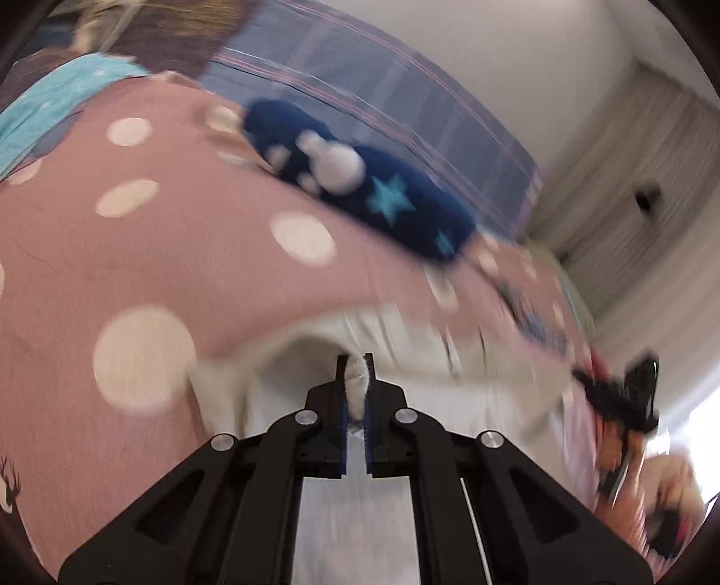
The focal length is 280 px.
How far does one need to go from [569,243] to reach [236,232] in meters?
1.574

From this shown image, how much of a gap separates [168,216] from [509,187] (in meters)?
1.317

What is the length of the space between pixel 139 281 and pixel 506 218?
1339 mm

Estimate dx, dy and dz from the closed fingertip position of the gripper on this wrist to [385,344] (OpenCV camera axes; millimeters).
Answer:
(24, 9, 101)

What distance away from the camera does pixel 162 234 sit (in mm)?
181

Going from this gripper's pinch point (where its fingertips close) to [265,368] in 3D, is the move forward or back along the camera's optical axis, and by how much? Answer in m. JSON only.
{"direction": "forward", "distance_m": 0.024}

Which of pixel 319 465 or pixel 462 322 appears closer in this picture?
pixel 319 465

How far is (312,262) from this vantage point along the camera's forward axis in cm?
25.1

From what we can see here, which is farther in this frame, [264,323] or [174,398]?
[264,323]

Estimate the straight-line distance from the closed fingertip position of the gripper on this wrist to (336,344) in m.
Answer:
0.066

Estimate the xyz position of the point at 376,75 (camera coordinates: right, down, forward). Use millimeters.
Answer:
(65, -726, 720)

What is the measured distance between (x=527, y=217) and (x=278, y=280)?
1.402 m

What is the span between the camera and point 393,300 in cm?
27.7

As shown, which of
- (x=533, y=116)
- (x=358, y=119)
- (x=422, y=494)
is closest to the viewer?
(x=422, y=494)

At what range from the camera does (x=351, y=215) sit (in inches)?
13.87

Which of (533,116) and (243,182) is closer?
(243,182)

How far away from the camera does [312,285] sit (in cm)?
23.3

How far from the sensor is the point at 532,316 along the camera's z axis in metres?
0.448

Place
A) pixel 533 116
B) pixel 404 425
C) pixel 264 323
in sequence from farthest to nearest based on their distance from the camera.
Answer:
pixel 533 116 → pixel 264 323 → pixel 404 425

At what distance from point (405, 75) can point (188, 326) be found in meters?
1.028

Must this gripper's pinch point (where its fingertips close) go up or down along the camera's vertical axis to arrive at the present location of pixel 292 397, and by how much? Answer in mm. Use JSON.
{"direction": "down", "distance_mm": 27}

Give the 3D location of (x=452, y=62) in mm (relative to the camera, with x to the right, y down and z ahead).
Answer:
(391, -946, 797)

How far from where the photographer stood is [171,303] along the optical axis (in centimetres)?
15.2

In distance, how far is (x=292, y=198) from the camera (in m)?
0.308

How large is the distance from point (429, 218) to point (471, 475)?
31.5 cm

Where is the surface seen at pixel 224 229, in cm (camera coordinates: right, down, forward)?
(-11.7, -5.6, 22.0)

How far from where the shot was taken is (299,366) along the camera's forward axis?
168mm
